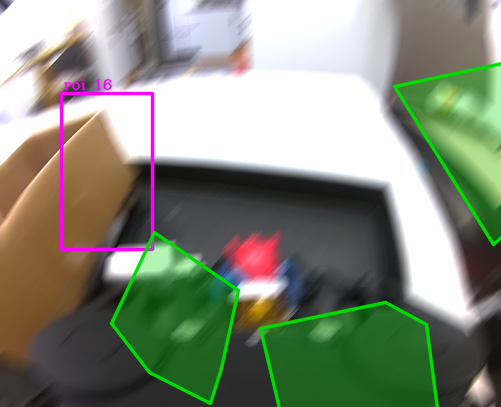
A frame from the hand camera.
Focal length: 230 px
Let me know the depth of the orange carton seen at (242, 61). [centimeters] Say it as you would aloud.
one hundred seventy-three centimetres
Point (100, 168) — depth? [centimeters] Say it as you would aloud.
fourteen centimetres
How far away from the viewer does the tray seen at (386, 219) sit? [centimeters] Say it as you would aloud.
sixteen centimetres
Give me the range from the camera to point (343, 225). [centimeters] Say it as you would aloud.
nineteen centimetres
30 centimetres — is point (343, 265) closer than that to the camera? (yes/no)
yes
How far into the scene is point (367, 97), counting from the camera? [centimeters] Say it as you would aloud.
forty centimetres
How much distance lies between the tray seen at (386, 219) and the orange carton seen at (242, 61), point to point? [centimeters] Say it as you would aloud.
two hundred three centimetres
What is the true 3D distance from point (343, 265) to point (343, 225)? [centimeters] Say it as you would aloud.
four centimetres
